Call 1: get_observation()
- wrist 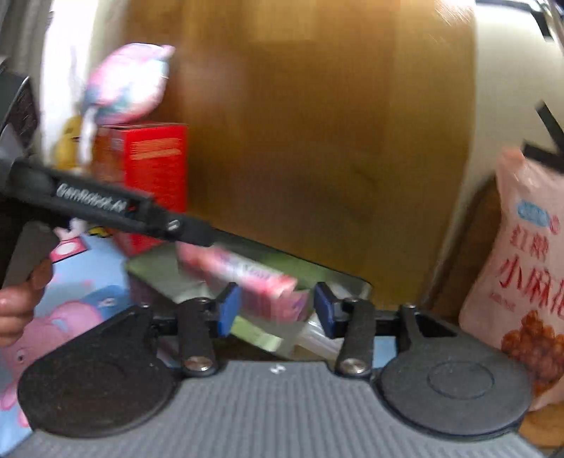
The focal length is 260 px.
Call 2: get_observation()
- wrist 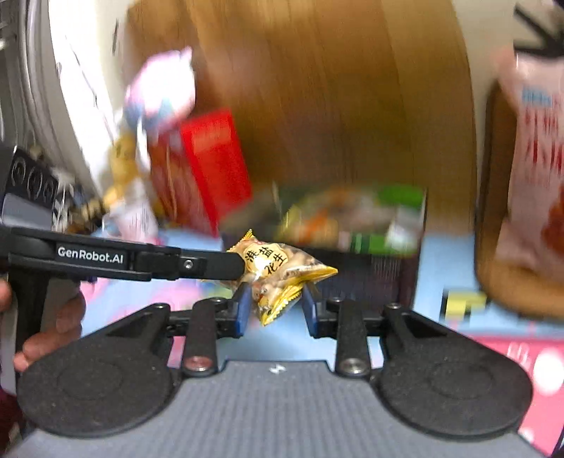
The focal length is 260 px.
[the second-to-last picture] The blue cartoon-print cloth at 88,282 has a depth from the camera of 29 cm.
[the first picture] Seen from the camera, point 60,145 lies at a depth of 37 cm.
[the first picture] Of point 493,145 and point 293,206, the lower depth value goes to point 493,145.
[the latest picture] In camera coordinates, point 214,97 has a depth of 47 cm.
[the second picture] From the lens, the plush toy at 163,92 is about 38 cm away.
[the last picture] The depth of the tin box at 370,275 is 22 cm.
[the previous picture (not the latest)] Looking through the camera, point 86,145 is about 30 cm away.
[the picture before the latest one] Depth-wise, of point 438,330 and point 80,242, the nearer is point 438,330.
